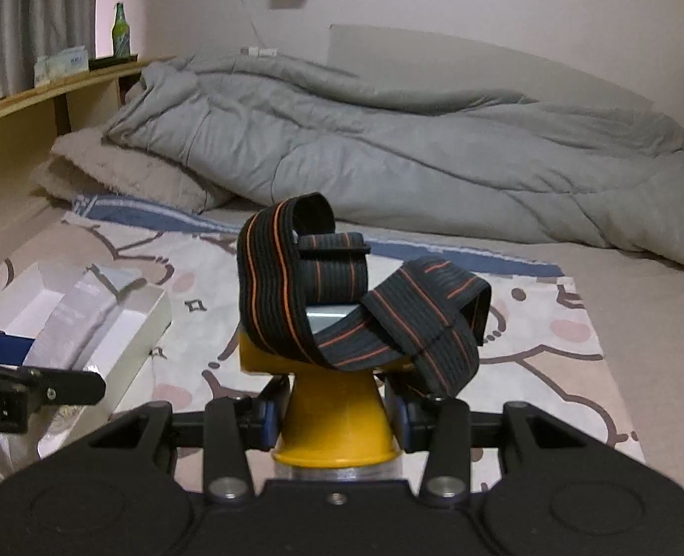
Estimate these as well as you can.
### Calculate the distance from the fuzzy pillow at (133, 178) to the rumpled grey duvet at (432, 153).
59.7 cm

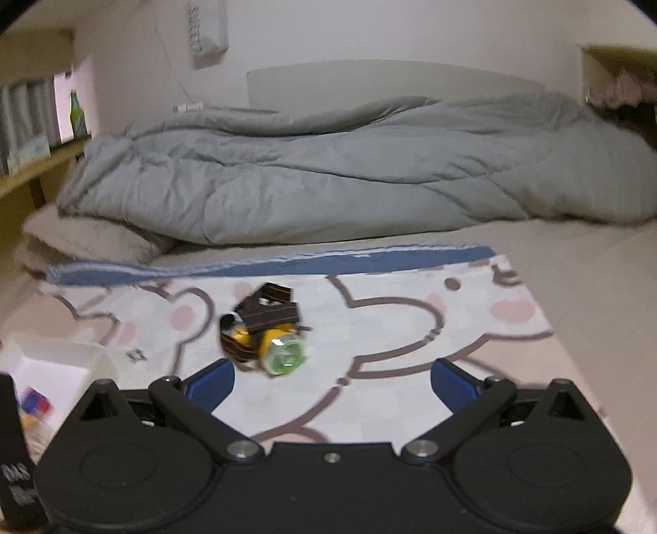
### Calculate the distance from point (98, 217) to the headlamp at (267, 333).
54.6 cm

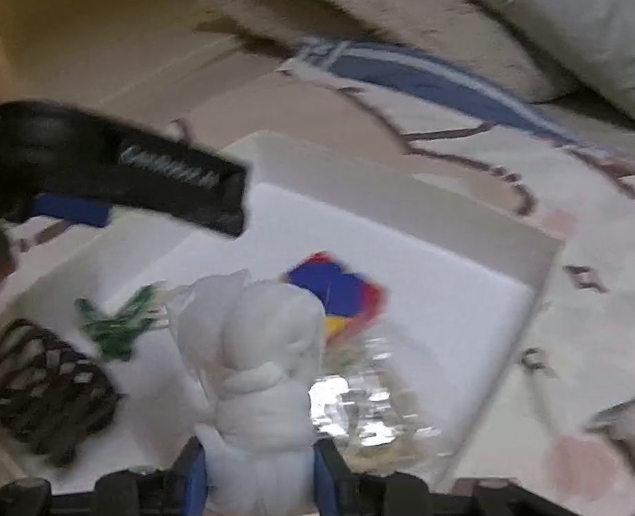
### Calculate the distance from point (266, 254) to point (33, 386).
19.5 cm

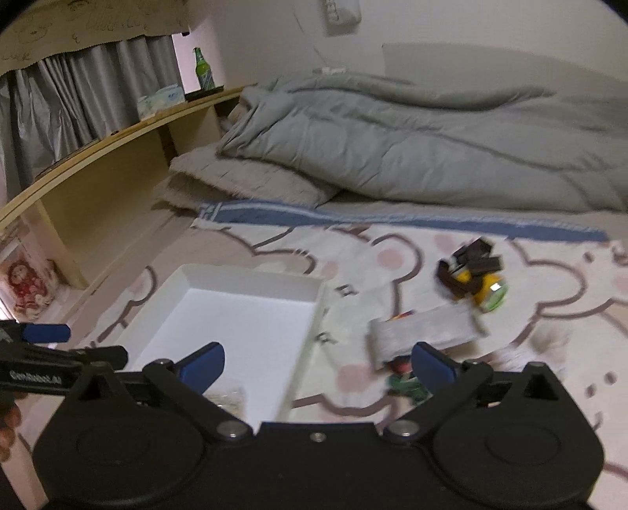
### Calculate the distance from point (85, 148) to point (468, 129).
93.3 cm

